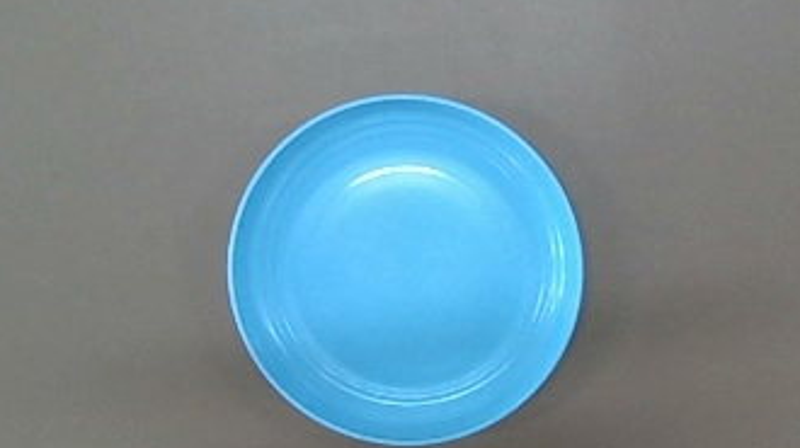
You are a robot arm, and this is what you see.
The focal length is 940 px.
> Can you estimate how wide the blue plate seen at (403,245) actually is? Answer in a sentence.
I'd estimate 19.5cm.
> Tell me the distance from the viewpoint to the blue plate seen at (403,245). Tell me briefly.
Roughly 53.8cm from the viewpoint.
